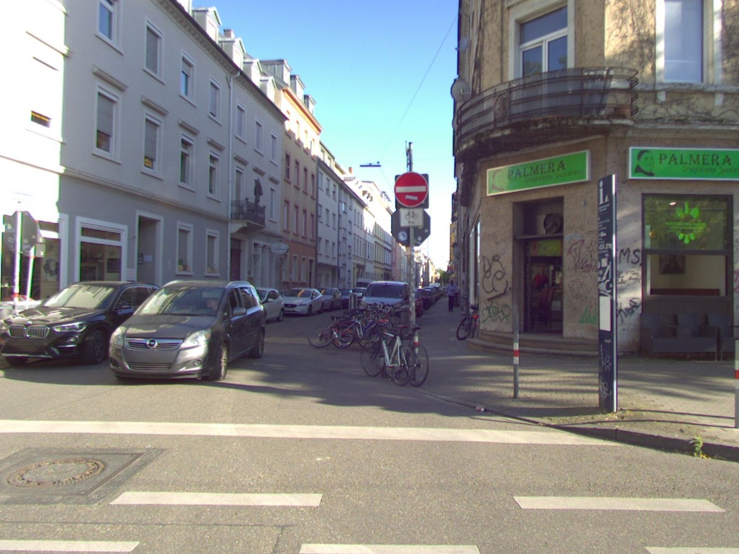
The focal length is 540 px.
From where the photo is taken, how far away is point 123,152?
726 inches

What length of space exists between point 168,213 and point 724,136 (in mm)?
18465

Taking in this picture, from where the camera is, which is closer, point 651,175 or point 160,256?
point 651,175

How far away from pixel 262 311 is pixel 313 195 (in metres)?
32.7

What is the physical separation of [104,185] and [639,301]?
51.0 ft

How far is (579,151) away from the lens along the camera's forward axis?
427 inches

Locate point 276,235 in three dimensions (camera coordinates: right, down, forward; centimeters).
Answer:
(-562, -245, 3315)

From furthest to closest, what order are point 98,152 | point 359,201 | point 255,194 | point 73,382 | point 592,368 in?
point 359,201
point 255,194
point 98,152
point 592,368
point 73,382

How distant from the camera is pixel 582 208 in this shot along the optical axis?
10.7 metres

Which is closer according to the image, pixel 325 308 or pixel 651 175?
pixel 651 175

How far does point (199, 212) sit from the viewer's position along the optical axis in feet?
78.4

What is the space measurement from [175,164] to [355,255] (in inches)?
1630

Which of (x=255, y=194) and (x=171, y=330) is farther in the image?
(x=255, y=194)

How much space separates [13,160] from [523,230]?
12.5 metres

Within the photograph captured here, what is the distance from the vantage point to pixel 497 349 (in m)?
11.5

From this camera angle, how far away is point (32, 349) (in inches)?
403

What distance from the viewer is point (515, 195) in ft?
38.7

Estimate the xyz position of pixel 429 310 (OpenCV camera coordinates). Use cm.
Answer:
(434, 237, 3894)

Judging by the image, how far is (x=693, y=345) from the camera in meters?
9.62

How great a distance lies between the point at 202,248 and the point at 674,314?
19466 millimetres

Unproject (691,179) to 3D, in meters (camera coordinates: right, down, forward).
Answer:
(6.18, -1.82, 10.09)

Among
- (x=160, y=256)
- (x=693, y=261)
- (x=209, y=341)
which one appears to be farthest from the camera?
(x=160, y=256)

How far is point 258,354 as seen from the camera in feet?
37.8
